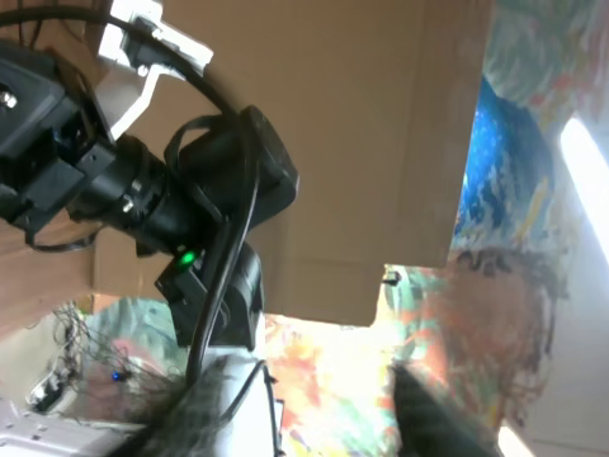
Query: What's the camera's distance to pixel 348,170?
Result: 86.9 cm
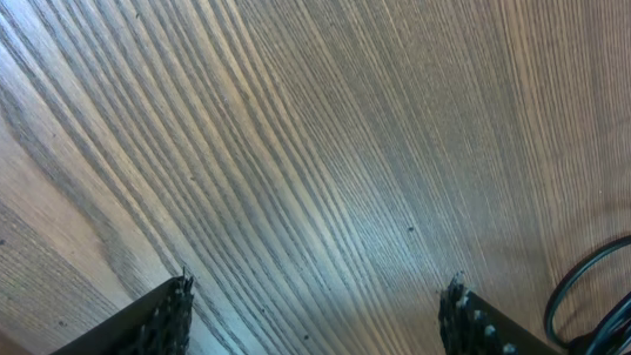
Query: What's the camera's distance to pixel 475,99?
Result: 21.6 cm
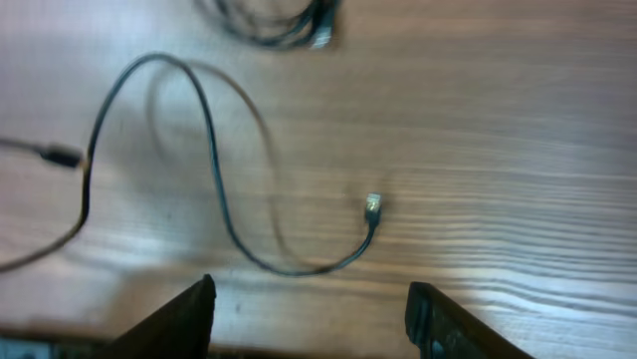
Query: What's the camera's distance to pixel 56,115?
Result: 34.5 cm
